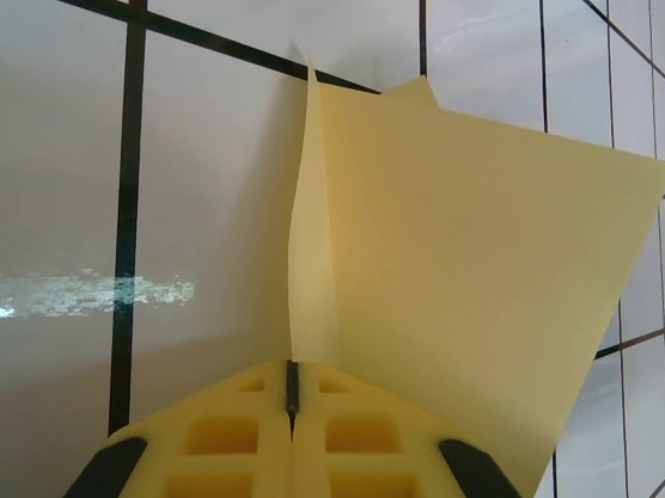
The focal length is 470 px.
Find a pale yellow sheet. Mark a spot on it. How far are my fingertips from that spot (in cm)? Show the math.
Where the fingertips would meet: at (293, 386), depth: about 9.4 cm
Pale yellow sheet: at (464, 246), depth: about 11.3 cm
Ahead = object depth - fingertip depth = 11.3 - 9.4 = 1.9 cm
Right of the fingertips: about 4.1 cm
Down from the fingertips: about -2.6 cm
Distance = sqrt(ahead^2 + right^2 + down^2) = sqrt(1.9^2 + 4.1^2 + (-2.6)^2) = 5.2 cm
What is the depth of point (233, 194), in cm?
10.9
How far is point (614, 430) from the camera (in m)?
0.262
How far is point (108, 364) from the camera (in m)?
0.089
